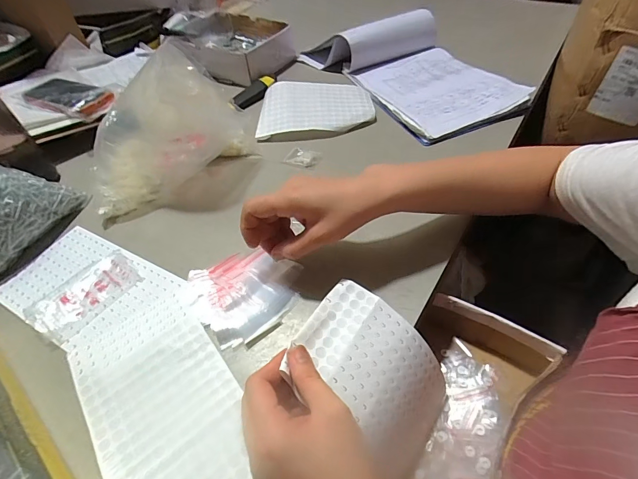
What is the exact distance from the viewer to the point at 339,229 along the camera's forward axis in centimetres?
33.8

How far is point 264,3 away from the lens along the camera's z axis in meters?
1.03

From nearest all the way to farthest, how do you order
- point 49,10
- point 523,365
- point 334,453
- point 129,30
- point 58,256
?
point 334,453
point 523,365
point 58,256
point 49,10
point 129,30

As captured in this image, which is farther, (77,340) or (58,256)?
(58,256)

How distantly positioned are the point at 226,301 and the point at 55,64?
0.67 m

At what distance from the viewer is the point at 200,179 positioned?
1.682ft

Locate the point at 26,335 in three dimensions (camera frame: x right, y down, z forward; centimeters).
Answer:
(-31.3, 10.3, 37.1)

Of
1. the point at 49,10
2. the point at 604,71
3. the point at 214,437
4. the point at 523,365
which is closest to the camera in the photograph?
the point at 214,437

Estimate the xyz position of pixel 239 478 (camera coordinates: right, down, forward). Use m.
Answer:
(-0.065, 0.193, 0.280)

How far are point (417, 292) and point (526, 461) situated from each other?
0.546 ft

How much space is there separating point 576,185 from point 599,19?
15.81 inches

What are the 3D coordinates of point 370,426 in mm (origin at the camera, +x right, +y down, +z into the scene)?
(45, 163, 303)

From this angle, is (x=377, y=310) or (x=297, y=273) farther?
(x=297, y=273)

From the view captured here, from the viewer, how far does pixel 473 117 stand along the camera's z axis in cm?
55.5

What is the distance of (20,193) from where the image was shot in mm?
432

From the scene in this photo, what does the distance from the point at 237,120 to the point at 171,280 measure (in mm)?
288

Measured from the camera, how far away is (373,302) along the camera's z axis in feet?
1.14

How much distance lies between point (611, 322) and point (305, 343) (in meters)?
0.23

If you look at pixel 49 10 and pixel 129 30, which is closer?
pixel 49 10

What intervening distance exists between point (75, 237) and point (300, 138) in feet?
1.16

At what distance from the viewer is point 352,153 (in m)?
0.55

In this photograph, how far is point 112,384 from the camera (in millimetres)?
332

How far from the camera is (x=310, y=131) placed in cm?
56.4
